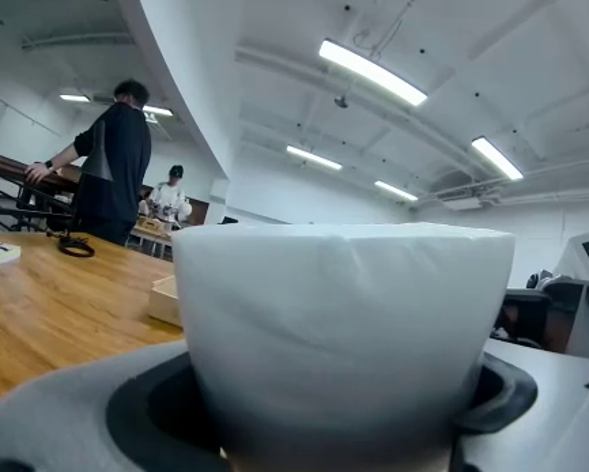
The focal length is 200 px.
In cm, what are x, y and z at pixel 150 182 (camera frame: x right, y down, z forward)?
(-380.1, -135.7, 492.4)

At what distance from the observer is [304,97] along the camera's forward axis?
331.0 centimetres

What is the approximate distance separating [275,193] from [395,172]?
316.8cm

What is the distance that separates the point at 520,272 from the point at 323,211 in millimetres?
4947

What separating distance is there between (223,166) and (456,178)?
5.40 m

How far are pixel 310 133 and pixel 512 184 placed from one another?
448.8cm

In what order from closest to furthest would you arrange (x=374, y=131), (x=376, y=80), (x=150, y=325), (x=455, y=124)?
(x=150, y=325) → (x=376, y=80) → (x=455, y=124) → (x=374, y=131)

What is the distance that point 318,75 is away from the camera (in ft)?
8.49

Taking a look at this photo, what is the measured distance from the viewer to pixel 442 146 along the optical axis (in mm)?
3061

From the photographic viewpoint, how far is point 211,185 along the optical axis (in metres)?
5.22

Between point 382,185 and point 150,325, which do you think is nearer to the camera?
point 150,325

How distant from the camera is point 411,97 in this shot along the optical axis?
172.2 centimetres

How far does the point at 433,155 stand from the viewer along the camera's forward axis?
3559 millimetres

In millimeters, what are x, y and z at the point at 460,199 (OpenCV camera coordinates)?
(3816, -878, 3801)

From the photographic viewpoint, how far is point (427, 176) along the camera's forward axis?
14.485 ft

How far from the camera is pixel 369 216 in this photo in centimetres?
582.0

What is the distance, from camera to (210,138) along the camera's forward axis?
3071 mm

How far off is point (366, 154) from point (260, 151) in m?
2.77

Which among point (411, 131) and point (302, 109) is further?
point (302, 109)

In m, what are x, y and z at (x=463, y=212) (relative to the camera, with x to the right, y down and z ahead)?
(4.318, -0.615, 4.220)

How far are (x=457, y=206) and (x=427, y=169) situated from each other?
4.051ft

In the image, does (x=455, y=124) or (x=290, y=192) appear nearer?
(x=455, y=124)

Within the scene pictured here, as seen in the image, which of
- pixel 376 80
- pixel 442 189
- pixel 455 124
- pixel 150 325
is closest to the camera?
pixel 150 325
